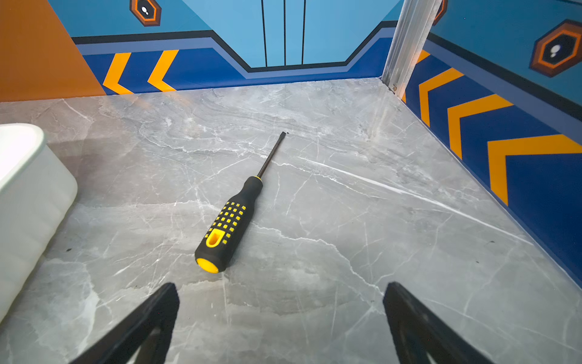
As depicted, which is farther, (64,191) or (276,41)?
(276,41)

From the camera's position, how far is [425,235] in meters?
0.189

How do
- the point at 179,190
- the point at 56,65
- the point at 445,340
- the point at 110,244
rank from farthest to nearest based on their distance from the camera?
the point at 56,65, the point at 179,190, the point at 110,244, the point at 445,340

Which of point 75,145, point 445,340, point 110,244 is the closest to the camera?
point 445,340

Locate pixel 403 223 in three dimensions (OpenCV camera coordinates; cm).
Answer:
(11.4, 4.2, 19.7)

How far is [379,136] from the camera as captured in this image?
0.286m

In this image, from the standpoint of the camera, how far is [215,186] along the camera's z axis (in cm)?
23.0

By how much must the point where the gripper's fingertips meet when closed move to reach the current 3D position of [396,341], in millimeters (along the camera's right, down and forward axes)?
(48, 15, -8)

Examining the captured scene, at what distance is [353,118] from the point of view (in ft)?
1.037

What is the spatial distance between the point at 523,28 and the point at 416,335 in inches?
13.59

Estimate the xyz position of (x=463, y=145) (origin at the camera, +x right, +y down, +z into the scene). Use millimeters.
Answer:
(273, -45, 312)

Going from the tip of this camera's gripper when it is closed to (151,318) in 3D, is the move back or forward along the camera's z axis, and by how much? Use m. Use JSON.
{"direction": "back", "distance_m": 0.021}

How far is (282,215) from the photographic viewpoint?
0.205 m

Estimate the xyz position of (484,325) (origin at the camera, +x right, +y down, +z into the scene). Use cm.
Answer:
(14.2, 9.9, 14.5)

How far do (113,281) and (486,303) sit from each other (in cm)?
29.3

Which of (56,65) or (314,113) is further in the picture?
(56,65)

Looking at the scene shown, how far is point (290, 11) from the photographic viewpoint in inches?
14.54

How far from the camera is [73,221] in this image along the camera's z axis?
20.2cm

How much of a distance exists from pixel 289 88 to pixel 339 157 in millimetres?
192

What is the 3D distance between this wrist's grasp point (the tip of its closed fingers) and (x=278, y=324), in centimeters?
7.2

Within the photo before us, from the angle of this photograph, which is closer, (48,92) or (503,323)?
(503,323)

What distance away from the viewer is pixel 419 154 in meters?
0.261

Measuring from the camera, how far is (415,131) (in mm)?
294

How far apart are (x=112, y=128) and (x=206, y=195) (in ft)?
0.703

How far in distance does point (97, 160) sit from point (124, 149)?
0.031 m

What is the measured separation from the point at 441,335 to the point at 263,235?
5.71 inches

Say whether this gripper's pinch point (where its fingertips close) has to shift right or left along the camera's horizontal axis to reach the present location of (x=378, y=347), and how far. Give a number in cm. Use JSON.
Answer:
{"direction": "right", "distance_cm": 6.4}
